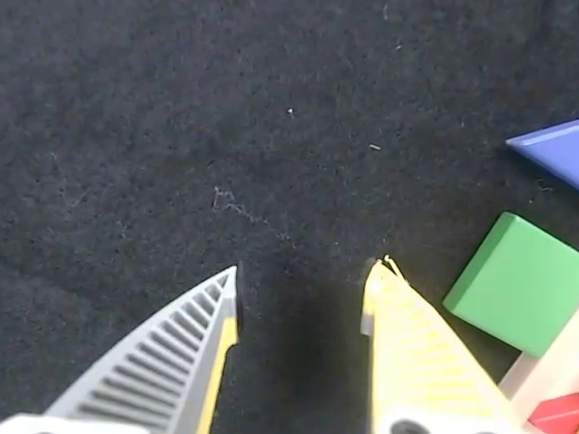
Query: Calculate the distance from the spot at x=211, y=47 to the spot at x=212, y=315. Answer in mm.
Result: 75 millimeters
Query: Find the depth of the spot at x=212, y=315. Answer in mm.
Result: 109 millimeters
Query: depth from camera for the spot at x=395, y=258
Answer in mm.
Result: 153 millimeters
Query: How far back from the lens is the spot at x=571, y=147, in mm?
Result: 143 millimeters
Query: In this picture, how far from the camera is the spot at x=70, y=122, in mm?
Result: 136 millimeters
